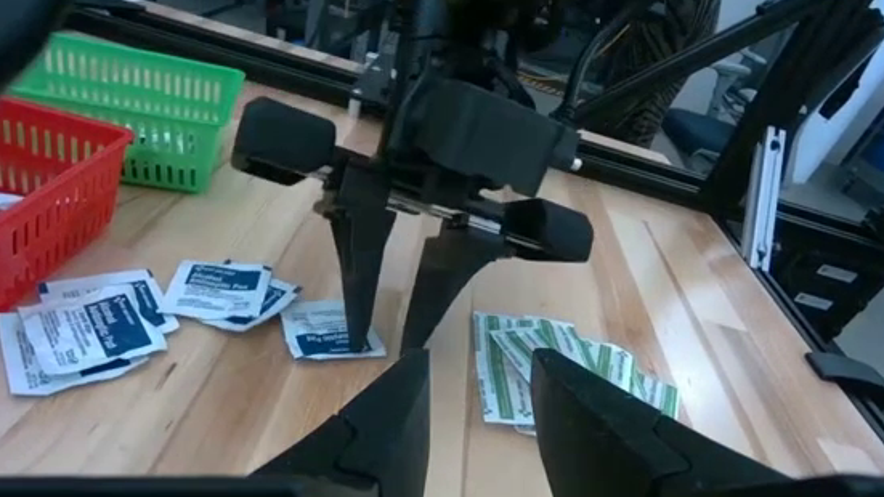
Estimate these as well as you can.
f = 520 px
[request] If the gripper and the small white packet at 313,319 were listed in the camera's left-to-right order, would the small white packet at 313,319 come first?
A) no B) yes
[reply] B)
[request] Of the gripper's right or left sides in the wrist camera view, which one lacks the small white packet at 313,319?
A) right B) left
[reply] A)
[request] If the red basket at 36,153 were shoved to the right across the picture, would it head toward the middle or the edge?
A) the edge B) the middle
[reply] B)
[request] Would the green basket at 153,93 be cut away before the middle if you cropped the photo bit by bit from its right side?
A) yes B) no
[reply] B)
